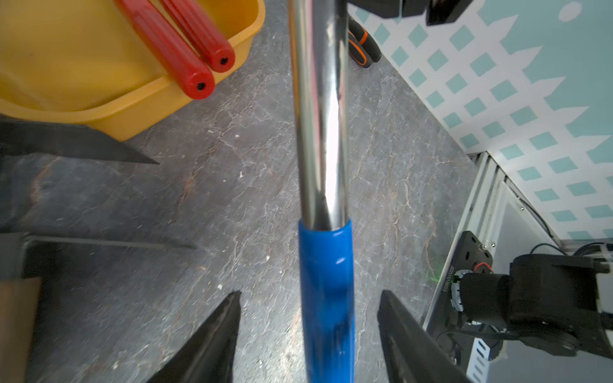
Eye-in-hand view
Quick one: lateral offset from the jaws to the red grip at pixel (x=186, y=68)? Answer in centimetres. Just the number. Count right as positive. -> -8.9
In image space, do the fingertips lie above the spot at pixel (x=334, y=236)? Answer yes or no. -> No
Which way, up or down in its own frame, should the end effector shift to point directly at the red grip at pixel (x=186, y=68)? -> up
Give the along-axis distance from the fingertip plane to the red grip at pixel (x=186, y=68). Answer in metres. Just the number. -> 0.114
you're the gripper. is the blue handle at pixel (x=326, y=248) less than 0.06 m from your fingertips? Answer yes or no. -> Yes
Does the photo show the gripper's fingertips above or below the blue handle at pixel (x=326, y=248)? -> Below
